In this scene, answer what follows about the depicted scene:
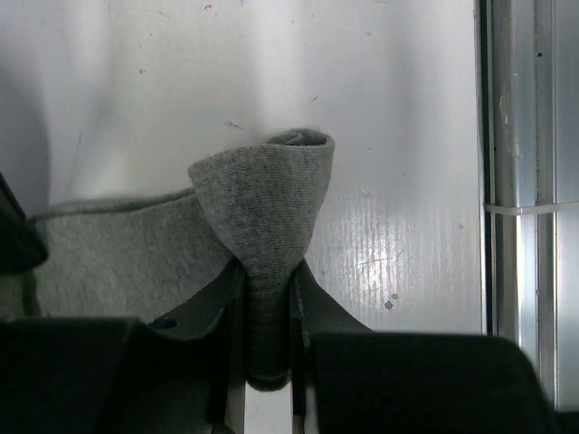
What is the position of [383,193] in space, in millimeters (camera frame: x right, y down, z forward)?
(45, -12, 167)

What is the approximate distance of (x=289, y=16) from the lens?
16.3cm

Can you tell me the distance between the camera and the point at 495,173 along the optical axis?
0.546ft

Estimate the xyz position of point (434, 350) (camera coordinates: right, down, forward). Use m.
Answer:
(0.014, 0.012, 0.033)

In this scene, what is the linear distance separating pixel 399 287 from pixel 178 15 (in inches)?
6.48

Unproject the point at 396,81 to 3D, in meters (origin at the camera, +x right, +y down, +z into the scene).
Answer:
(0.051, -0.064, 0.164)

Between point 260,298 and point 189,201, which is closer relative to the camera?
point 260,298

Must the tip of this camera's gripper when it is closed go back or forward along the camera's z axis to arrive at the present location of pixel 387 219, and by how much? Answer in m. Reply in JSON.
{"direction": "forward", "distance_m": 0.019}

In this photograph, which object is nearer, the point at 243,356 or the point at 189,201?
the point at 243,356

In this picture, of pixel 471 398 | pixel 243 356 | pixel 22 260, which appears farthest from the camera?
pixel 22 260

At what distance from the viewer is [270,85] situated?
16.5 centimetres

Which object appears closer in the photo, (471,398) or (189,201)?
(471,398)

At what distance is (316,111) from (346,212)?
5.0 centimetres

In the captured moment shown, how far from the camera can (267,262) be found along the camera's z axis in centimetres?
11.8

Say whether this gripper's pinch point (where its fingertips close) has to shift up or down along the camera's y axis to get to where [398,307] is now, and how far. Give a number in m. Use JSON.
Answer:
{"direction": "down", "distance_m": 0.025}

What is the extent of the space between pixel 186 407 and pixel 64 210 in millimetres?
147

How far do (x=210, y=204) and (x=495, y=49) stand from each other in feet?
0.49

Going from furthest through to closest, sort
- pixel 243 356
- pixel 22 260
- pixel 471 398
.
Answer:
pixel 22 260
pixel 243 356
pixel 471 398

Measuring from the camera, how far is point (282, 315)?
116 millimetres

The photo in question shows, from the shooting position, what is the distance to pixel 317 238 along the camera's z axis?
0.17m

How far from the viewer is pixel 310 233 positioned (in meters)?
0.13

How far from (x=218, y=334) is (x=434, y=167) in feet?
0.45

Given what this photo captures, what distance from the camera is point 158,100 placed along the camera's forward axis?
165 millimetres

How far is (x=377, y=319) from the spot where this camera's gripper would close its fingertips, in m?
0.06

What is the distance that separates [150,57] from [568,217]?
21.0 centimetres

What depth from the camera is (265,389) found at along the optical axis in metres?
0.11

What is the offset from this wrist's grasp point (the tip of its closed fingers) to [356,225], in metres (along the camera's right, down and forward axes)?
(0.039, -0.015, 0.019)
